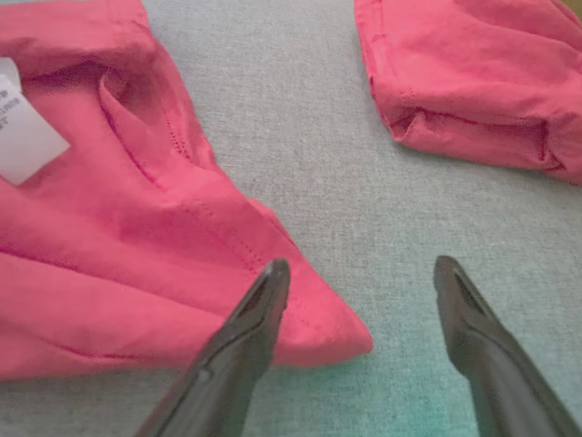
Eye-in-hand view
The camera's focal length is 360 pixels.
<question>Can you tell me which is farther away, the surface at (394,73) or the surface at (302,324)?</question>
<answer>the surface at (394,73)</answer>
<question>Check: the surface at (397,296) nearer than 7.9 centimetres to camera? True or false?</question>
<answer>false</answer>
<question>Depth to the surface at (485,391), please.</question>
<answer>about 6.3 centimetres</answer>
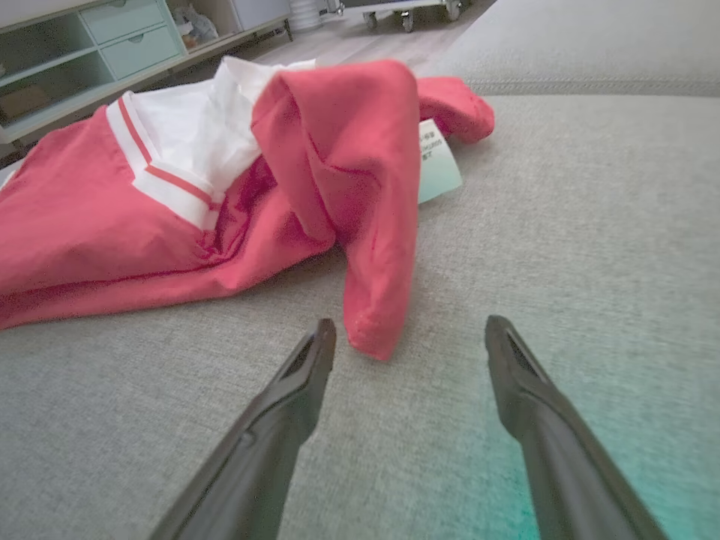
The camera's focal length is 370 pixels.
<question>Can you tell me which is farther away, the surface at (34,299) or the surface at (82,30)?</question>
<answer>the surface at (82,30)</answer>
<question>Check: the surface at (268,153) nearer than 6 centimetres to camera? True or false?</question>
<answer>false</answer>
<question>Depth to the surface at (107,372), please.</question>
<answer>about 15.6 centimetres</answer>
